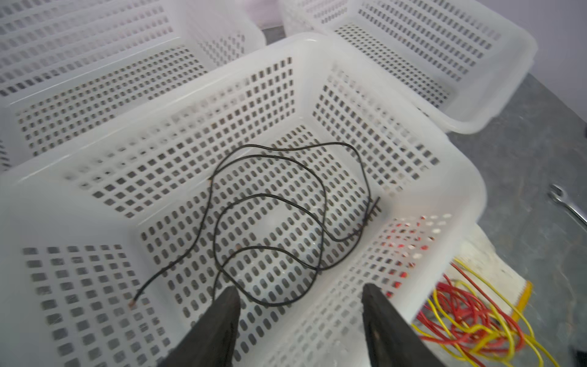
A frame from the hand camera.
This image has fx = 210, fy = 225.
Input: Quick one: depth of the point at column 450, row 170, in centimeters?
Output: 21.2
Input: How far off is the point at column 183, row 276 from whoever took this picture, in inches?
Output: 8.9
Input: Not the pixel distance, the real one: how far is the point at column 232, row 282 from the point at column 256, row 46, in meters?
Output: 0.261
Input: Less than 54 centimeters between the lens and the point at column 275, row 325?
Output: yes
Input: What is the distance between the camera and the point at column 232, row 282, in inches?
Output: 8.9
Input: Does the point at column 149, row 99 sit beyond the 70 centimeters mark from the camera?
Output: no
